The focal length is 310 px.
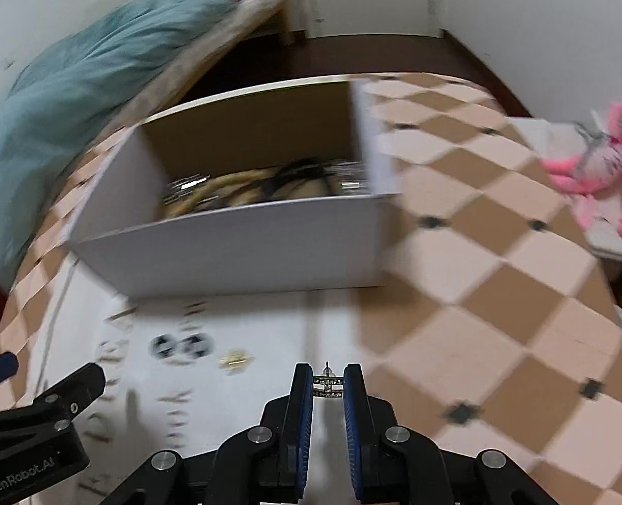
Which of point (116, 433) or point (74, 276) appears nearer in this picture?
point (116, 433)

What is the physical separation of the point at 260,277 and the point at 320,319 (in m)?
0.039

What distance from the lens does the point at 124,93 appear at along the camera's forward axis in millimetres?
444

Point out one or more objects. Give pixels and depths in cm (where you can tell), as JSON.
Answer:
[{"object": "white cardboard box", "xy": [247, 248], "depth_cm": 14.4}, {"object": "small gold earring", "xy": [235, 360], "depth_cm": 15.8}, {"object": "small stud earring", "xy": [327, 384], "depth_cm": 11.6}, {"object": "pink plush toy", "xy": [600, 160]}]

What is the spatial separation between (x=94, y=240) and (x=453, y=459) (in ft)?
0.574

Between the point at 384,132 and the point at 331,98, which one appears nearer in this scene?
the point at 331,98

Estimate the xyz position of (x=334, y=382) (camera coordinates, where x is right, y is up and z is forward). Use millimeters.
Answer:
(9, -51, 117)

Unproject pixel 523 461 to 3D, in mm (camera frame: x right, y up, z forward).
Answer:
(103, -98, 100)

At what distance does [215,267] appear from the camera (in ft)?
0.516

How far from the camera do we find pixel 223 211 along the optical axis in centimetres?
12.3

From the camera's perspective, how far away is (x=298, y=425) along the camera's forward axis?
74 millimetres

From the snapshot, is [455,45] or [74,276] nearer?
[74,276]

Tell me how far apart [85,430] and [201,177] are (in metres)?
0.213

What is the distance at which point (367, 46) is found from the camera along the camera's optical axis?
1.634 meters

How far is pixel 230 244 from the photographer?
0.142 m

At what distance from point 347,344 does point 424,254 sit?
72mm

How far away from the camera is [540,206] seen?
0.622 feet

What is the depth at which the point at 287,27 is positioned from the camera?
1713 mm
